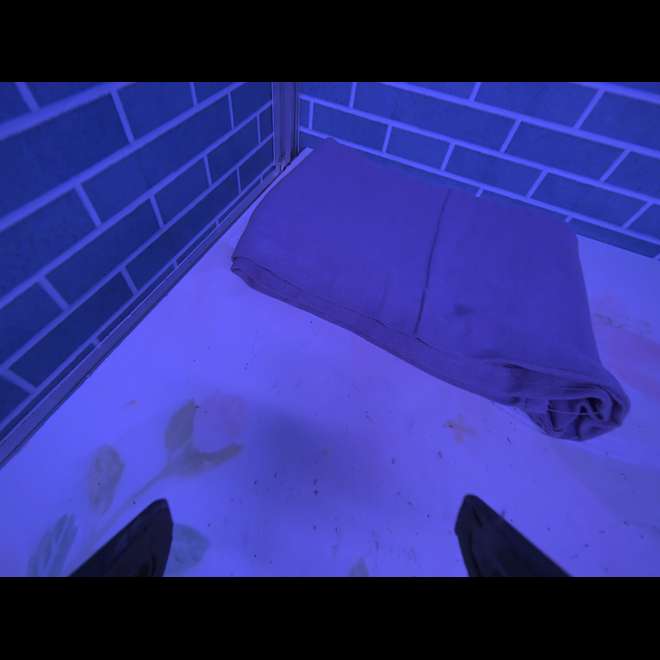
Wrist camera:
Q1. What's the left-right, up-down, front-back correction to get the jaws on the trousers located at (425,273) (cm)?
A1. 11.5 centimetres to the right, 1.2 centimetres up and 22.1 centimetres forward in the gripper frame.

